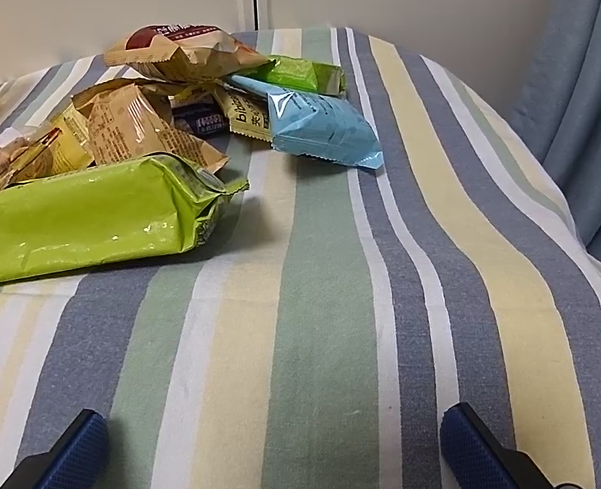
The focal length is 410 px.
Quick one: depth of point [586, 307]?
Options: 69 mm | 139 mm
139 mm
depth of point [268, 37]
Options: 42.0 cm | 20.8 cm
42.0 cm
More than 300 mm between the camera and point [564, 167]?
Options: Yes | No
Yes
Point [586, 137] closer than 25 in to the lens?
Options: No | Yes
Yes
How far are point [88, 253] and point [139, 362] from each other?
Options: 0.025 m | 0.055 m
0.055 m
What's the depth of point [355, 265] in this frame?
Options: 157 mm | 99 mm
157 mm
